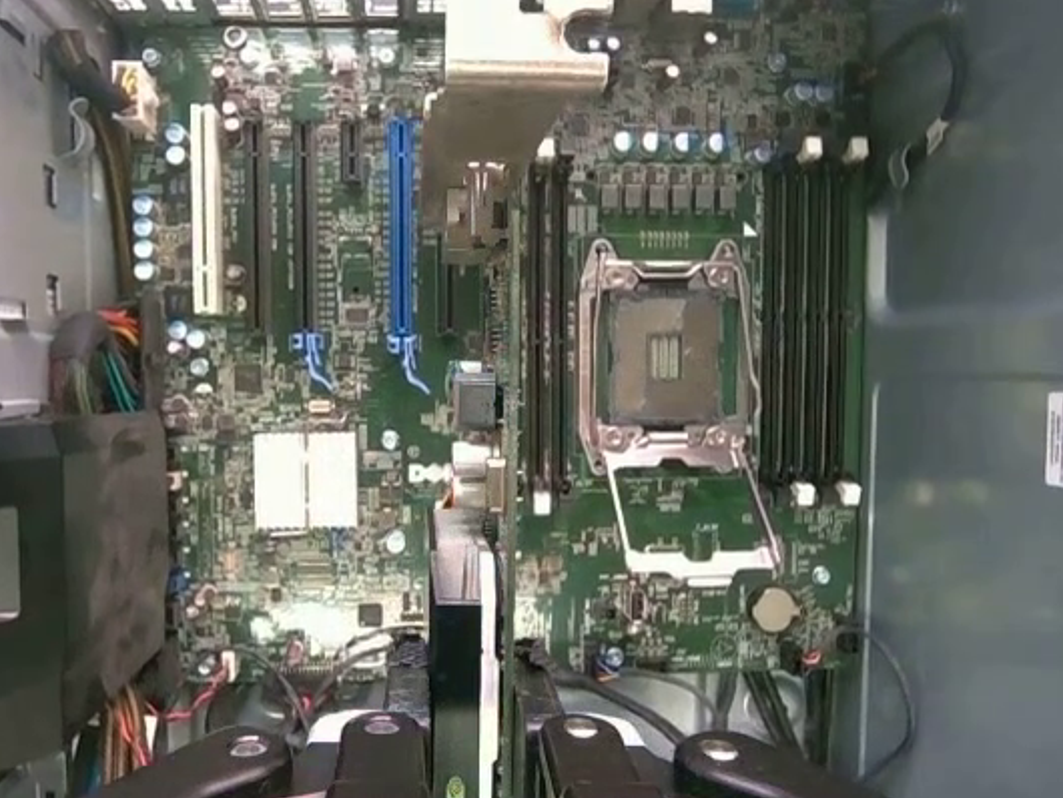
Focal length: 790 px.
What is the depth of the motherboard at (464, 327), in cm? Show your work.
True size: about 30.4 cm
Edges: (166, 334), (858, 319)
Apparent size = sqrt((858 - 166)^2 + (334 - 319)^2) = 692 px
Distance = focal length * true size / apparent size = 790 * 30.4 / 692 = 34.7 cm
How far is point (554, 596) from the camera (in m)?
0.355
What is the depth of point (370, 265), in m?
0.343
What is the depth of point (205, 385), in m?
0.342
